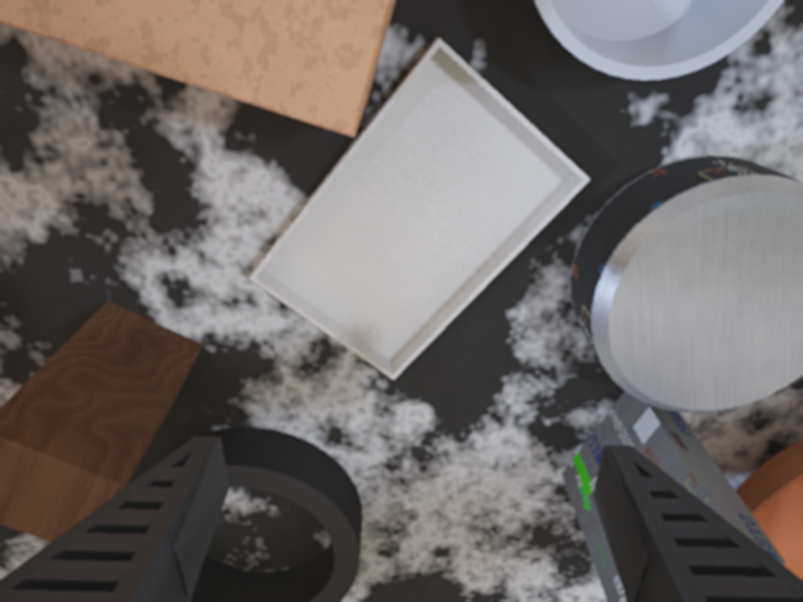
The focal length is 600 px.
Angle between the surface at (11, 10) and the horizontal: 0 degrees
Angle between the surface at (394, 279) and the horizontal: 0 degrees
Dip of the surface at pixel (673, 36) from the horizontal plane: 76 degrees
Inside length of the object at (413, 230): 4 in
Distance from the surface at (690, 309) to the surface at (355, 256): 4 in
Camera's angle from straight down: 26 degrees
